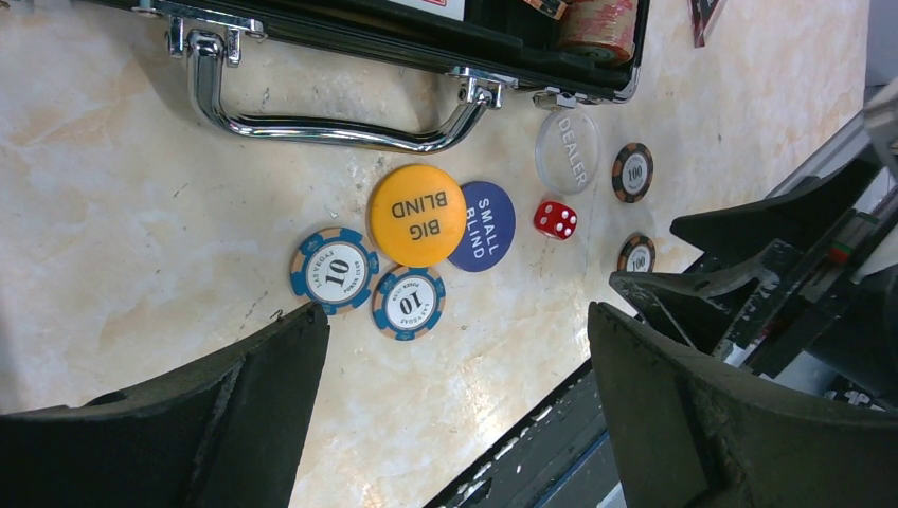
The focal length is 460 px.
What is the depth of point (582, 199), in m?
0.284
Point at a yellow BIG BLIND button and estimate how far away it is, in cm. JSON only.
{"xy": [416, 217], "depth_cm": 21.5}
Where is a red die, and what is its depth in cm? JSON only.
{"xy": [556, 216], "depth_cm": 25.5}
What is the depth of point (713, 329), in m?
0.236
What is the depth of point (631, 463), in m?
0.112
